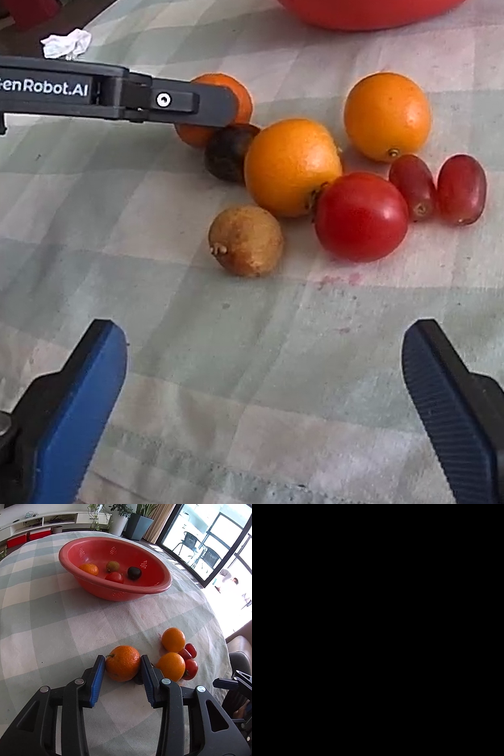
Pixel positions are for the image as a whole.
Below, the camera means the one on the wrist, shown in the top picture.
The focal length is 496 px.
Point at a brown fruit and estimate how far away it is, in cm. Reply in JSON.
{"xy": [248, 241], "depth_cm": 17.7}
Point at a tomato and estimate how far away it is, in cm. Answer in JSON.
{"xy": [360, 217], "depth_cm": 16.2}
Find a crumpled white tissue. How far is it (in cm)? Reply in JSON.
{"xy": [68, 43], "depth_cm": 42.6}
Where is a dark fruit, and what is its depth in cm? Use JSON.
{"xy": [229, 152], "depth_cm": 21.8}
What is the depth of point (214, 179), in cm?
24.0
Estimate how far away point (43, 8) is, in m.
2.519
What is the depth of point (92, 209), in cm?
25.9
